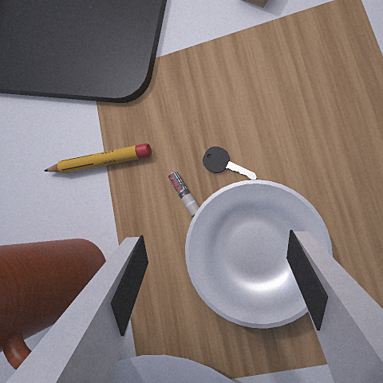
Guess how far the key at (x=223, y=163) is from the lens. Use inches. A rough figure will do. 9 in
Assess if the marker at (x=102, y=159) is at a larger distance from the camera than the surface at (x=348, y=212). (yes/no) Yes
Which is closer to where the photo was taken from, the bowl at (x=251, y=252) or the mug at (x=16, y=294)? The mug
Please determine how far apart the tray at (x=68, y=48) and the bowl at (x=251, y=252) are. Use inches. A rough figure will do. 12 in
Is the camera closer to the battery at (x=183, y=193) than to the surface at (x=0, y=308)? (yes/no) No
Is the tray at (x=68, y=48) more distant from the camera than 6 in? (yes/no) Yes
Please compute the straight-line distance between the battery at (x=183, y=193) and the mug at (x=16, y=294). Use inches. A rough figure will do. 5 in
